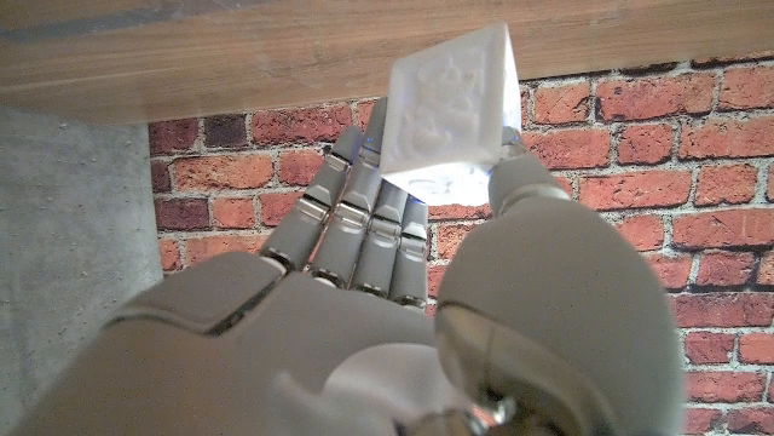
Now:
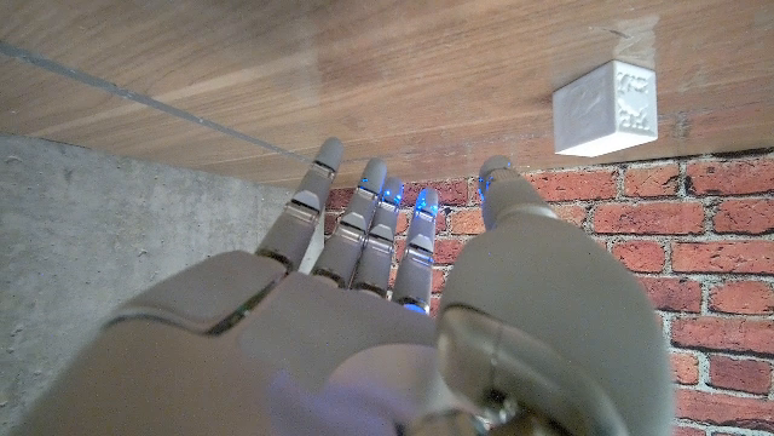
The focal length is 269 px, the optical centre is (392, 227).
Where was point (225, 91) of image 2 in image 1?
out of view
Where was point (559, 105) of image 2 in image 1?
out of view
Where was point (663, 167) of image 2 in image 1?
[574, 87]
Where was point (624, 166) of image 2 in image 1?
[535, 85]
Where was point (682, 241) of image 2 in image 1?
[589, 176]
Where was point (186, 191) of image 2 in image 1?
out of view
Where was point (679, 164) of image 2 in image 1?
[590, 82]
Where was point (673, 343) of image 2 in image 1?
hidden
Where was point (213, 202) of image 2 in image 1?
out of view
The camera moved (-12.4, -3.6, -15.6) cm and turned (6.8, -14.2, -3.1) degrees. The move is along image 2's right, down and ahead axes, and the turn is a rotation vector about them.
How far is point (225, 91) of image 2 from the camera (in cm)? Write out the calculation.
In image 1: out of view, so can't triangulate
Depth ≈ 23.0 cm
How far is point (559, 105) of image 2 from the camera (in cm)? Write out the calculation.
In image 1: out of view, so can't triangulate
Depth ≈ 24.4 cm
